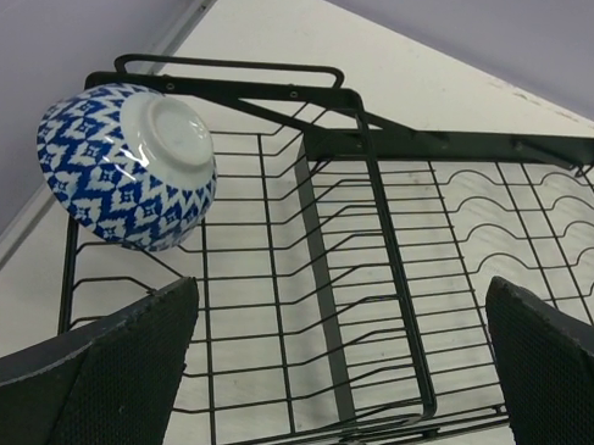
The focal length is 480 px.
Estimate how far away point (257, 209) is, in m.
0.46
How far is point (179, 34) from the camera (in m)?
0.57
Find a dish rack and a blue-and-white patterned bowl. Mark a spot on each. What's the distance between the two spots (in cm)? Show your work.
Dish rack: pixel (323, 295), depth ≈ 40.1 cm
Blue-and-white patterned bowl: pixel (126, 154), depth ≈ 26.7 cm
Difference in the image plane ≈ 14.1 cm
Depth difference = 40.1 - 26.7 = 13.4 cm
Straight-line distance = sqrt(difference in the image plane^2 + depth difference^2) = sqrt(14.1^2 + 13.4^2) = 19.5 cm
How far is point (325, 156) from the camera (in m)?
0.48
